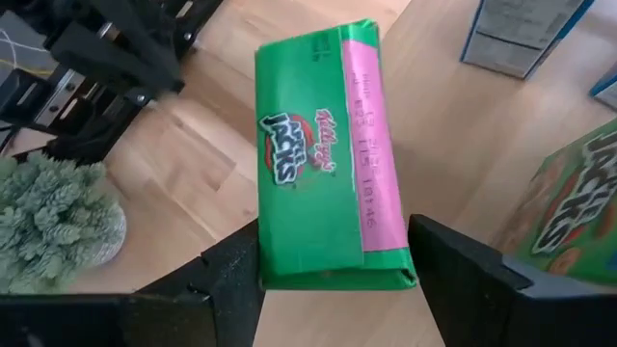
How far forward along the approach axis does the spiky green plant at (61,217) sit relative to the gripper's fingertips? 0.184 metres
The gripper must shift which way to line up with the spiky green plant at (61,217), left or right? left
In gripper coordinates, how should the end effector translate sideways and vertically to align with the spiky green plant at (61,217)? left: 0.269 metres; down: 0.097 metres
